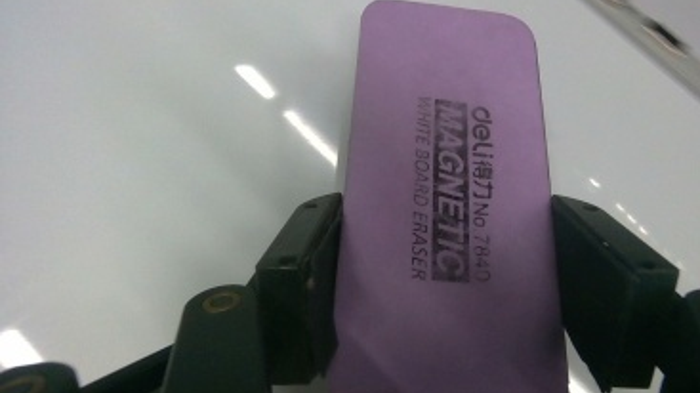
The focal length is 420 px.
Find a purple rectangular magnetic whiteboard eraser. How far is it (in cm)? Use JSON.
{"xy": [447, 367], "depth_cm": 7.6}
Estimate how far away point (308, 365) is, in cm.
7.1
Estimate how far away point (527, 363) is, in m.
0.077
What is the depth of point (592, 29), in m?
0.170
